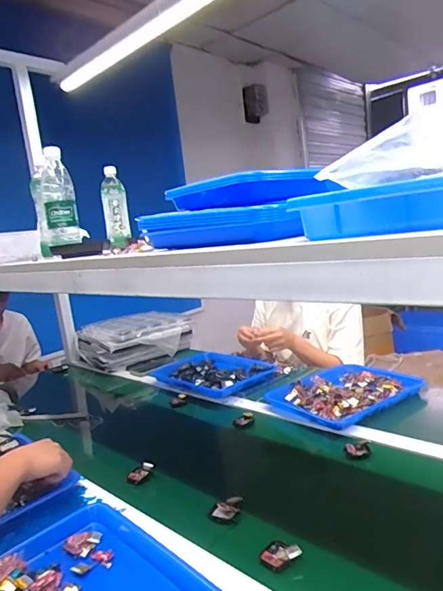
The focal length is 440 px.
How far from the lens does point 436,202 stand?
0.369 meters

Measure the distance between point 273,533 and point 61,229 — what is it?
0.659 m

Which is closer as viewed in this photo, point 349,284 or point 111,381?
point 349,284

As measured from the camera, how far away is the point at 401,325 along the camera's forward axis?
2.625 metres

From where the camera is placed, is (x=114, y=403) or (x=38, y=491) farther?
(x=114, y=403)

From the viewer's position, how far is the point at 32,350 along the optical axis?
77.73 inches

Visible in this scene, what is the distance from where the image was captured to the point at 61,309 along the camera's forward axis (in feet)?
4.868

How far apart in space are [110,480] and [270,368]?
563 mm

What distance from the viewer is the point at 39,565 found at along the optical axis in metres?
0.617

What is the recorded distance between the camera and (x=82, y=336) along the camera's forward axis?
1556 millimetres

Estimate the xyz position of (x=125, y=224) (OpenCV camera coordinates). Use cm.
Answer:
(-24.7, -18.2, 113.2)

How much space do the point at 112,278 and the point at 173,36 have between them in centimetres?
181.3

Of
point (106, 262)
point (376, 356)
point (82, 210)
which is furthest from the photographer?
point (376, 356)

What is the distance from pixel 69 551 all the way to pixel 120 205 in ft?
2.544

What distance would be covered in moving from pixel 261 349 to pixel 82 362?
63.6 centimetres

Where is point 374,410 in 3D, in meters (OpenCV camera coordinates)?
(0.319, 0.239, 0.912)

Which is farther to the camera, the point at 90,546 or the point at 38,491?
the point at 38,491

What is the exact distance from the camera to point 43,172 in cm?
84.2

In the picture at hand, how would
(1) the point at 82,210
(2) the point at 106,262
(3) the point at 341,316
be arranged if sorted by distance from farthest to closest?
(3) the point at 341,316
(1) the point at 82,210
(2) the point at 106,262

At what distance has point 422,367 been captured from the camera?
234.9cm

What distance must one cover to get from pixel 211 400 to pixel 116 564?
53.9 centimetres

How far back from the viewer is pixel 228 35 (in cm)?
239.2

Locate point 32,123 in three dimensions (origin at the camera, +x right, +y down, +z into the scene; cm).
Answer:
(-60.3, -54.9, 140.0)
